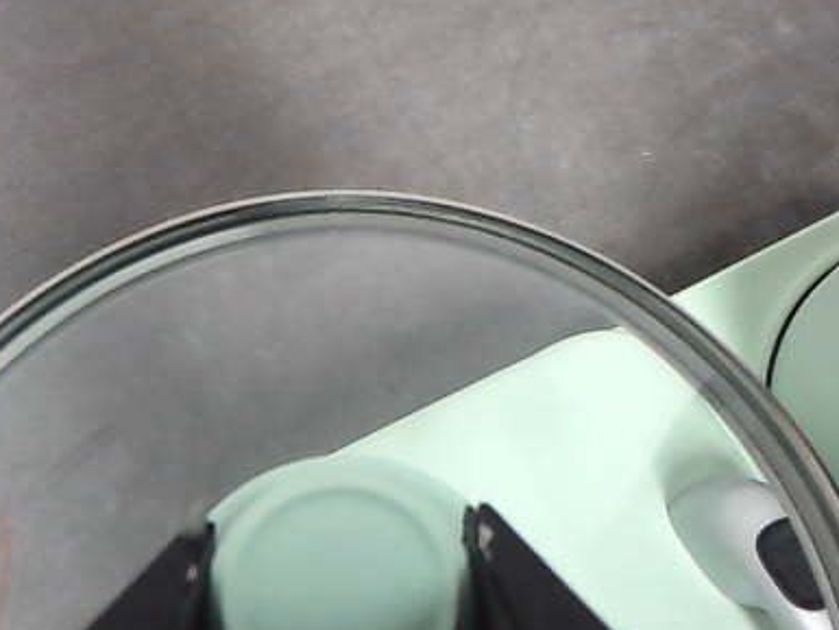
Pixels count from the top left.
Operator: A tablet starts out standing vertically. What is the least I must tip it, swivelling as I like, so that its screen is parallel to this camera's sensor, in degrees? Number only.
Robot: 70
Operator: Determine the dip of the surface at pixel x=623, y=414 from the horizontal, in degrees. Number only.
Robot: 1
